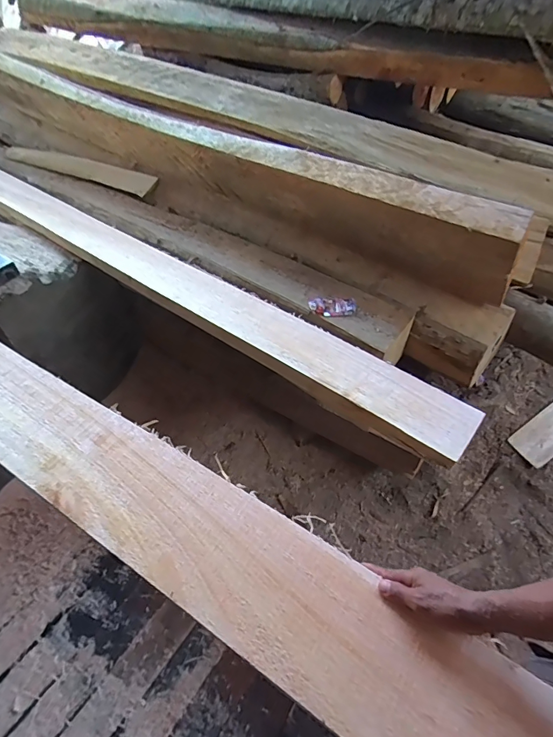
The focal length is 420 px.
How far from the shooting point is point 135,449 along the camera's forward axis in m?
0.777

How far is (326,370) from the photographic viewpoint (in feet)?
3.330

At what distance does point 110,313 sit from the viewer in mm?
1592

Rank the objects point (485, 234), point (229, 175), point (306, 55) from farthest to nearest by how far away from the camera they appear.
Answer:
point (306, 55) > point (229, 175) > point (485, 234)

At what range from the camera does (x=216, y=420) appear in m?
1.764

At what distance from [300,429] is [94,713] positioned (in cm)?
104.1

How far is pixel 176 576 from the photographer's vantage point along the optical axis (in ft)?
2.009

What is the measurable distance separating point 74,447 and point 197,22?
2.183 metres

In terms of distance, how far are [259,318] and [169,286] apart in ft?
1.039

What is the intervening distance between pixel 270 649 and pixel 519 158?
7.152ft

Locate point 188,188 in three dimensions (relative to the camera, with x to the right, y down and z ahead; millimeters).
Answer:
(-365, -751, 1744)

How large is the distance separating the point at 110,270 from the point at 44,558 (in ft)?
3.265

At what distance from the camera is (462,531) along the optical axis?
4.614 feet

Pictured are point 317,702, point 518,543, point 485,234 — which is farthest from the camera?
point 518,543

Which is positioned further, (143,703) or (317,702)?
(143,703)

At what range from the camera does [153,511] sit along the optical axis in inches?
27.08

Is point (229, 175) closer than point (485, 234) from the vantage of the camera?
No

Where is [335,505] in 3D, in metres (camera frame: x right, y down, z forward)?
(0.218, 0.505, 1.524)

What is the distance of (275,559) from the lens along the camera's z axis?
622 mm

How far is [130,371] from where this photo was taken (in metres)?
1.711

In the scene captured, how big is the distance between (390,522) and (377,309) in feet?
2.490

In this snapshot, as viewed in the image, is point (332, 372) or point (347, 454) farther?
point (347, 454)

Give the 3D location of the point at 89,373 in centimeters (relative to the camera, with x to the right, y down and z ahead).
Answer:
(-72.3, 1.9, 163.6)
